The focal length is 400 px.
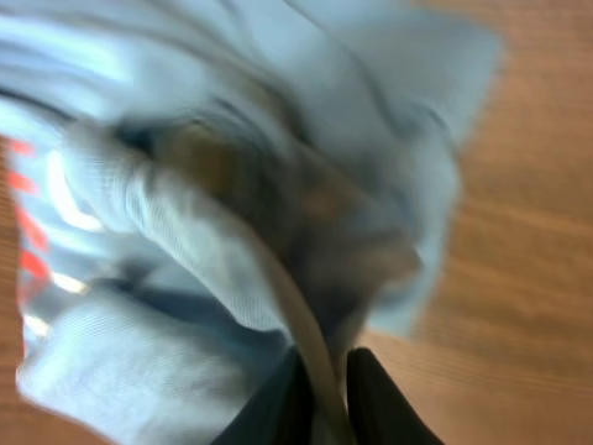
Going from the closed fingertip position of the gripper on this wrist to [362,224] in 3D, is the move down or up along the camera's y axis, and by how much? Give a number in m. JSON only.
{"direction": "up", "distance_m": 0.034}

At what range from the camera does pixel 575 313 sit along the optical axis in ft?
0.658

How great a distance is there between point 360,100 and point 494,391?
18.3 centimetres

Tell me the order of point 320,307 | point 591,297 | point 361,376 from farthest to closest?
point 591,297
point 320,307
point 361,376

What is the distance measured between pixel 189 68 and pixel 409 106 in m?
0.103

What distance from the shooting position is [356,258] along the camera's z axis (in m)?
0.181

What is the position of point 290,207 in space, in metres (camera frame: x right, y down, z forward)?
(-0.002, -0.007, 0.185)

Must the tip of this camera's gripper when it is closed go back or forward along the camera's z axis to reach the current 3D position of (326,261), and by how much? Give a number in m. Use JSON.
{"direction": "forward", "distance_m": 0.084}

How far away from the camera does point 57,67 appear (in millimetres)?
206

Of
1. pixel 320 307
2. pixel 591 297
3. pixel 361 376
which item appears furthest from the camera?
pixel 591 297

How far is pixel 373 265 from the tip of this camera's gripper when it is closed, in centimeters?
9.4

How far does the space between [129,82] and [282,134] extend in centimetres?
7.7

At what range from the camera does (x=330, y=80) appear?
0.181 m

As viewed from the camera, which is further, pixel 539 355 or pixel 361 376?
pixel 539 355

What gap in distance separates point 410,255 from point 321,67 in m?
0.100

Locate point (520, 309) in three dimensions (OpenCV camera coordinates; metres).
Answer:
(0.121, 0.047, 0.206)

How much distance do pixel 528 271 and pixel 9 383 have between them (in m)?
0.356

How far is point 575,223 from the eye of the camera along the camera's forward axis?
186mm

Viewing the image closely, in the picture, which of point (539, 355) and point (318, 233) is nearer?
point (318, 233)

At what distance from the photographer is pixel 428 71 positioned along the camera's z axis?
17.4cm

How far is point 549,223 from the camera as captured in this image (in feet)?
0.618

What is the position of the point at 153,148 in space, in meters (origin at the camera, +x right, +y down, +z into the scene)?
(-0.064, -0.033, 0.185)

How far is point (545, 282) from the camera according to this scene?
19.9cm

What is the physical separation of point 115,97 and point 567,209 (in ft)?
0.736

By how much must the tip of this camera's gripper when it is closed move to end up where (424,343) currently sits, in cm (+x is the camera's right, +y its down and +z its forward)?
(6.6, 3.5, 13.0)

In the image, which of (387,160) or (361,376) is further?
(387,160)

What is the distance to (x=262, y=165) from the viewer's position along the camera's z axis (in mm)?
186
